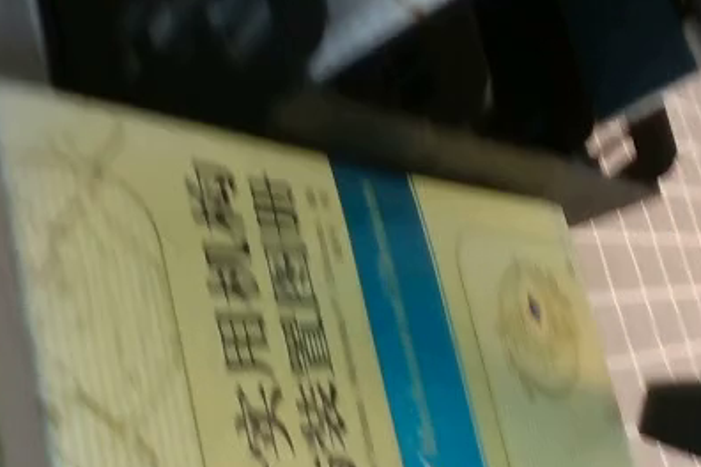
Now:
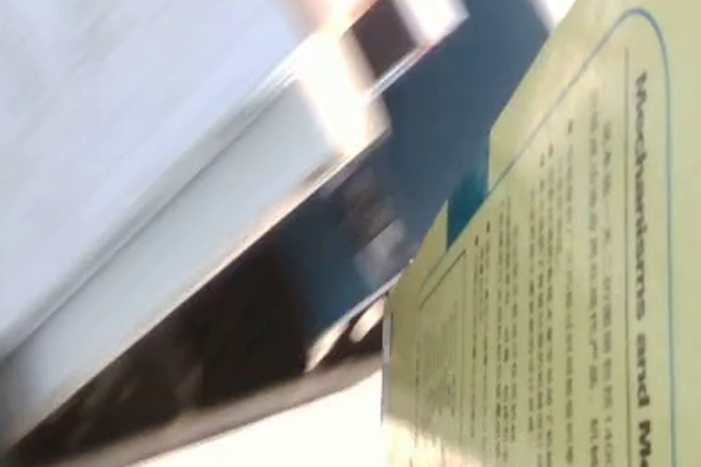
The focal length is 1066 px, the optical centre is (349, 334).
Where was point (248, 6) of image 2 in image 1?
out of view
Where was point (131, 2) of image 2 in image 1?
out of view
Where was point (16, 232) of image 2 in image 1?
out of view
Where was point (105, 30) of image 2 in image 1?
out of view
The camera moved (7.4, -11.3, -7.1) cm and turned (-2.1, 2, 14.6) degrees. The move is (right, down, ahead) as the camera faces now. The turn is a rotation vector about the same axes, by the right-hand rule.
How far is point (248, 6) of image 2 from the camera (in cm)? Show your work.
Match in image 1: out of view, so can't triangulate
Estimated depth ~ 25.9 cm
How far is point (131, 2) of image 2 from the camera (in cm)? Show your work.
Match in image 1: out of view, so can't triangulate
Estimated depth ~ 27.7 cm
